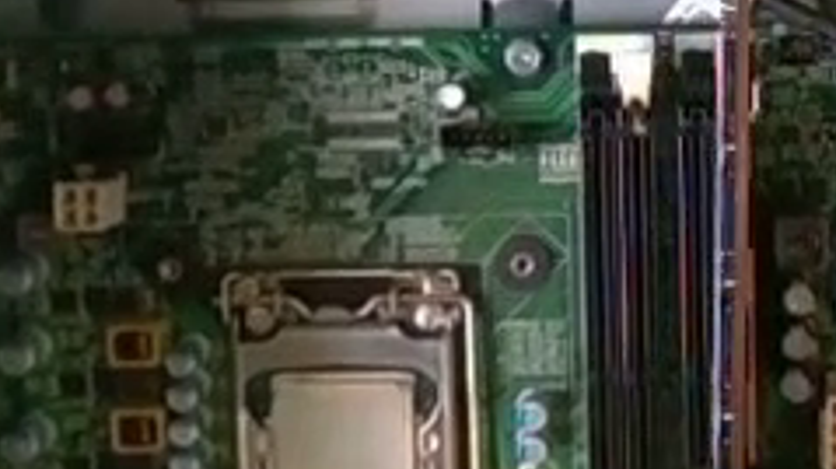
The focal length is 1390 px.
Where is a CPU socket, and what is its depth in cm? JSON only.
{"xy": [355, 358], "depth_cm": 29.1}
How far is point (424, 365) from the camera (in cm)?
29.1
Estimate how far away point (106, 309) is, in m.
0.295
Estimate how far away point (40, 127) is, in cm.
29.3
